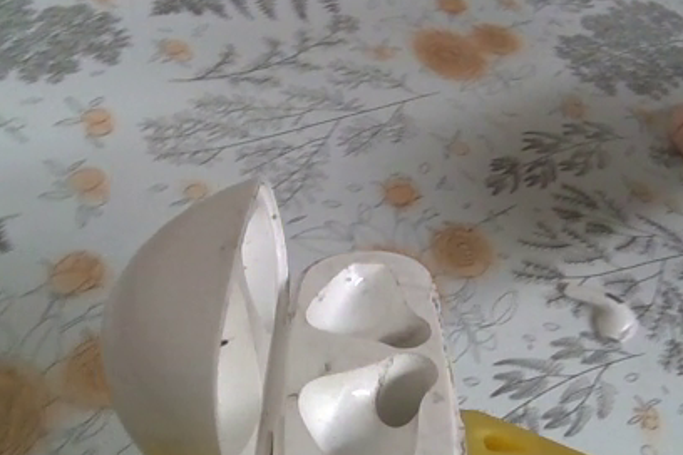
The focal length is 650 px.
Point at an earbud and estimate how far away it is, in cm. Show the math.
Pixel: (613, 318)
Edges: (575, 283), (629, 336)
Apparent size = √((629 - 575)² + (336 - 283)²) = 76 px
True size ≈ 3.1 cm
Depth = focal length × true size / apparent size = 650 × 3.1 / 76 = 26.5 cm
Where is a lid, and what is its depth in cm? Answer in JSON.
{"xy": [196, 308], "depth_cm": 6.3}
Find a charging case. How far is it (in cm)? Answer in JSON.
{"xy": [235, 375], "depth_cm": 6.5}
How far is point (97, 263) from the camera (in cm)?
23.7
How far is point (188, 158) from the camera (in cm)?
28.0
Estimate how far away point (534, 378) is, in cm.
25.1
